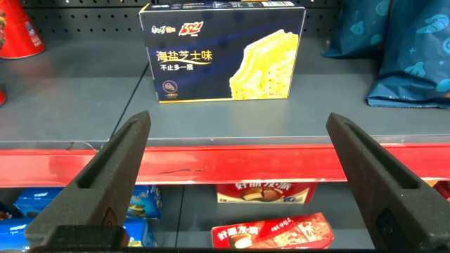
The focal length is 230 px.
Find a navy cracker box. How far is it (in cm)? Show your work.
Position in the image: (221, 52)
Endpoints: (147, 53), (298, 48)
Size in the image = sqrt((298 - 147)^2 + (53 - 48)^2) = 151 px
Actual size ≈ 18.6 cm
Distance from the camera = focal length * actual size / size in the image = 230 * 18.6 / 151 = 28.3 cm
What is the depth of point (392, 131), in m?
0.262
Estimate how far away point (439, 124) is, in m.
0.268
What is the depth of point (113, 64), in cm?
40.0
